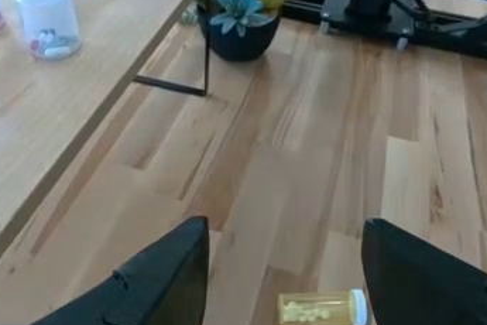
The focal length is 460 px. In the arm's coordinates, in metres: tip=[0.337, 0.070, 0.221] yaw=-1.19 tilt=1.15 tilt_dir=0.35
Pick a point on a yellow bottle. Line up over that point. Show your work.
Yellow bottle: at (321, 310)
Where the gripper would land: below the image
Gap right in the image ≈ 0.056 m
Gap up in the image ≈ 0.108 m
Image right, in the arm's axes = (cos(yaw), sin(yaw)) = (cos(-1.19), sin(-1.19)) = (0.372, -0.928)
Image up, in the arm's axes = (-sin(yaw), cos(yaw)) = (0.928, 0.372)
Move = gap right · image right + gap up · image up = 0.056 · (0.372, -0.928) + 0.108 · (0.928, 0.372) = (0.121, -0.012) m
Target = tip + move = (0.337, 0.070) + (0.121, -0.012) = (0.458, 0.058) m
Distance to move = √(0.121² + (-0.012)²) = 0.122 m
Lined up already (within 0.02 m)? 0.122 ≥ 0.02, so no
